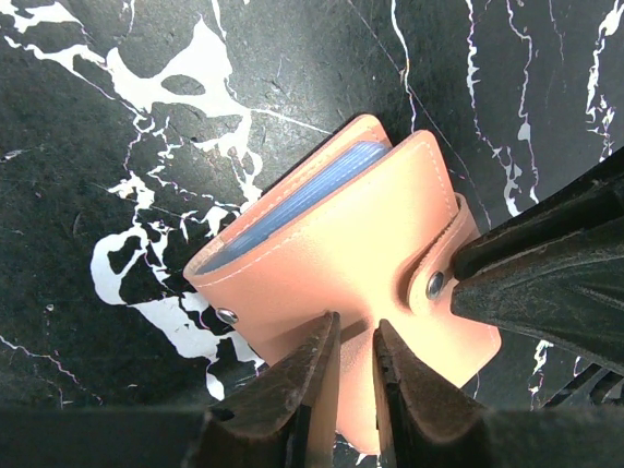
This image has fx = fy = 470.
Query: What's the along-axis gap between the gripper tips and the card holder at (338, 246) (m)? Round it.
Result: 0.01 m
